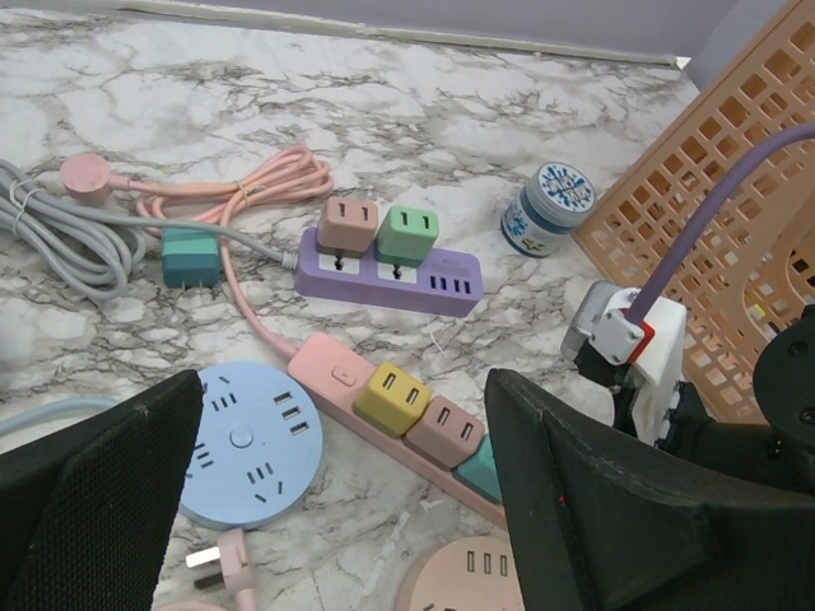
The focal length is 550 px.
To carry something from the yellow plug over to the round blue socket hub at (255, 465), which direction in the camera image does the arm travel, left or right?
left
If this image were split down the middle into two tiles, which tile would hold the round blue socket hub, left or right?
left
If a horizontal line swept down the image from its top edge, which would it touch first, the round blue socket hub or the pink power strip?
the pink power strip
